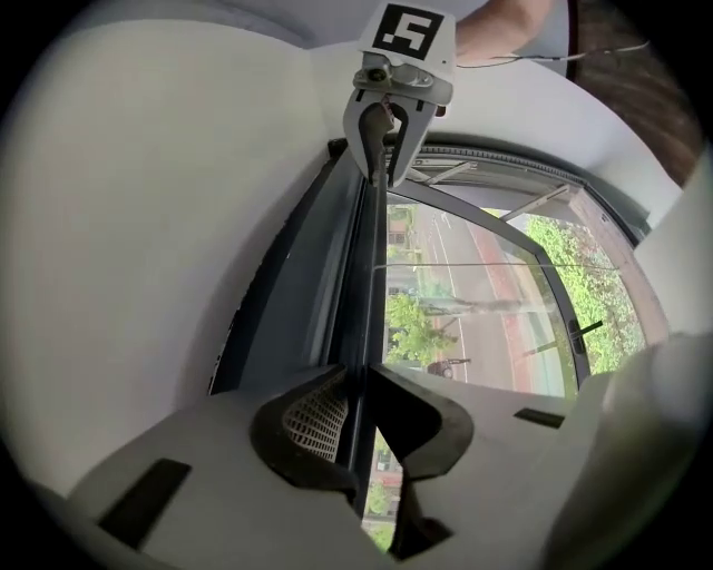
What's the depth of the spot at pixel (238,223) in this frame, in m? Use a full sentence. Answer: The range from the camera to the spot at pixel (238,223) is 0.158 m.
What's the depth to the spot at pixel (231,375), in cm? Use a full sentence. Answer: The distance between the lens and the spot at pixel (231,375) is 12.4 cm.
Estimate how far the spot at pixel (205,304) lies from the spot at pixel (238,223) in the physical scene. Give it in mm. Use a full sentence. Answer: The 3D distance between the spot at pixel (238,223) and the spot at pixel (205,304) comes to 93 mm.
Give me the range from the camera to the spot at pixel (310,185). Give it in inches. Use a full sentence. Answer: The estimated depth of the spot at pixel (310,185) from the camera is 12.3 in.
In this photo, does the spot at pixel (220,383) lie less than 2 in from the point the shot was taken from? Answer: no
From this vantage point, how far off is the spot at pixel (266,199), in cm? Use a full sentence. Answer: The spot at pixel (266,199) has a depth from the camera of 19.8 cm.
